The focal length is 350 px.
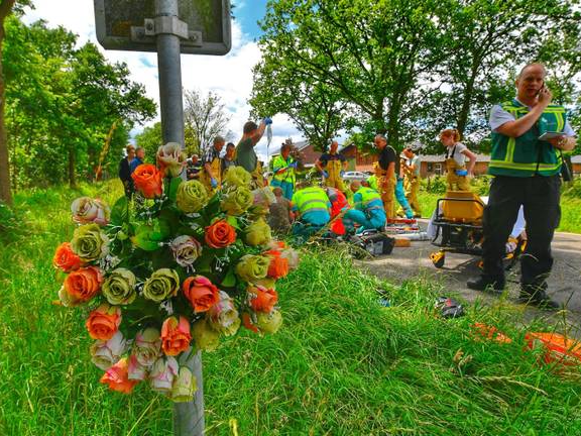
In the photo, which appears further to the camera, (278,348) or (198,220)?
(278,348)

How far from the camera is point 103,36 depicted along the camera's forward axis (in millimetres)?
1099

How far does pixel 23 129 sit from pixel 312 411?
15197mm

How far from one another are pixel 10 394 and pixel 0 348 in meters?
0.49

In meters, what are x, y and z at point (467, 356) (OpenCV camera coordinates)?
(1.00, 0.79, 2.05)

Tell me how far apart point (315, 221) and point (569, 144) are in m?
2.82

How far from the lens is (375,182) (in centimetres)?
807

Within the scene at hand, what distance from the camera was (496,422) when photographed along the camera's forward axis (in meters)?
1.72

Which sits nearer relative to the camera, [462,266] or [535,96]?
[535,96]

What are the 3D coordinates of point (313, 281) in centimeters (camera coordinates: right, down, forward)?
(21, 60, 333)

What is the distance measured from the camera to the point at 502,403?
6.14ft

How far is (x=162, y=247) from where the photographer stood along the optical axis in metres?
1.08

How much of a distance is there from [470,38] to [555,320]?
64.5 feet

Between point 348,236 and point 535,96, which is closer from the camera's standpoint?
point 535,96

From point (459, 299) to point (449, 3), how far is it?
19.3 metres

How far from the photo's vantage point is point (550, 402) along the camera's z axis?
186cm

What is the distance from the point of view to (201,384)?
1264 millimetres

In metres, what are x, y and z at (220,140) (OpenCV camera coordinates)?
(-1.86, -2.03, 9.15)

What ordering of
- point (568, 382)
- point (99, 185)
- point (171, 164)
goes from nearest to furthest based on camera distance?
point (171, 164) → point (568, 382) → point (99, 185)

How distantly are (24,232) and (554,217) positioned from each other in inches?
246

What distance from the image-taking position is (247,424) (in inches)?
64.6

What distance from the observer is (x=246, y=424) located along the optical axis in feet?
5.36

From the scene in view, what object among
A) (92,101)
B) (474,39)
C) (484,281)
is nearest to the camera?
(484,281)
